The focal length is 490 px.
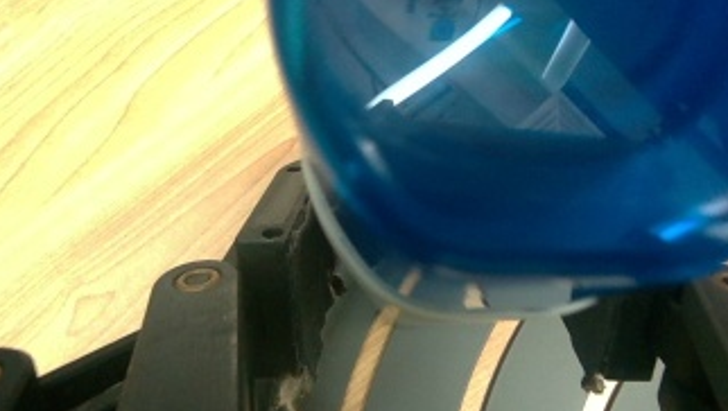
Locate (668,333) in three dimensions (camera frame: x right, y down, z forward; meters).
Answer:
(0.046, 0.020, 0.073)

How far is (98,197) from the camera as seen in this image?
20.4cm

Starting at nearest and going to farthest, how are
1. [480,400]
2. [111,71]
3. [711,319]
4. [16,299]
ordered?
[711,319] < [480,400] < [16,299] < [111,71]

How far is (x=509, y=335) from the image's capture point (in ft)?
0.59

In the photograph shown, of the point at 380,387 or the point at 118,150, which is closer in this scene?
the point at 380,387

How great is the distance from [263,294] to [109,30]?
197 mm

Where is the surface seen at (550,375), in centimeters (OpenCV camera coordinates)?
(6.7, 6.1, 17.6)

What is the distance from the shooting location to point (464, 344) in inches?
7.11

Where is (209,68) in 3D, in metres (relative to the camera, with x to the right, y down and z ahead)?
(-0.067, -0.060, 0.215)

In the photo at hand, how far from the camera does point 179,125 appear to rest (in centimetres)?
20.9

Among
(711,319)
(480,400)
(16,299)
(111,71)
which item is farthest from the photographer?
(111,71)

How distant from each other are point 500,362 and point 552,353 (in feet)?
0.06

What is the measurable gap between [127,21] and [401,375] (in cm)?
19.4

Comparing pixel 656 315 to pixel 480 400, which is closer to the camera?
pixel 656 315

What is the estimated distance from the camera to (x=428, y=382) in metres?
0.18

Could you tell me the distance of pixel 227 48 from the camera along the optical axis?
217mm

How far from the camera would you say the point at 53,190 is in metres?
0.21

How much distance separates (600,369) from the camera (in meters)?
0.08

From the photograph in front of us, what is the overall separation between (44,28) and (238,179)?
11.9 centimetres

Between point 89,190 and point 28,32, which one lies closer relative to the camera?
point 89,190

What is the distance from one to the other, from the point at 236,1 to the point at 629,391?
227mm

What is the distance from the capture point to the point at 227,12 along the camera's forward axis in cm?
22.2

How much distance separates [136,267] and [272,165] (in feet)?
0.21
